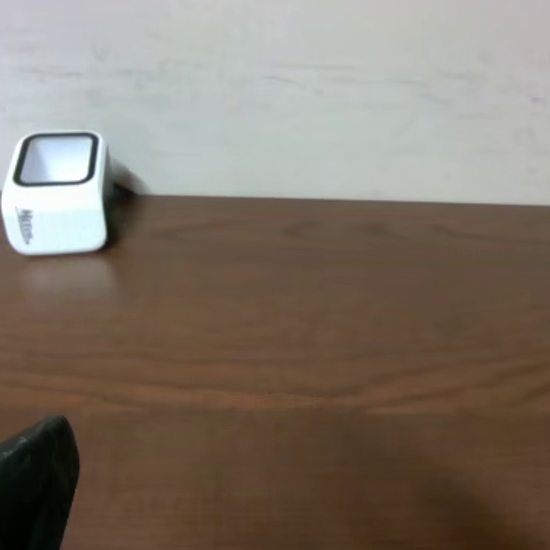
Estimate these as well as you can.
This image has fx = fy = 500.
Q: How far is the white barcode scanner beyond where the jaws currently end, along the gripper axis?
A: About 14.5 inches, forward only.
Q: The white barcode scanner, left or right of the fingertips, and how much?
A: Should be 9.5 inches to the left.
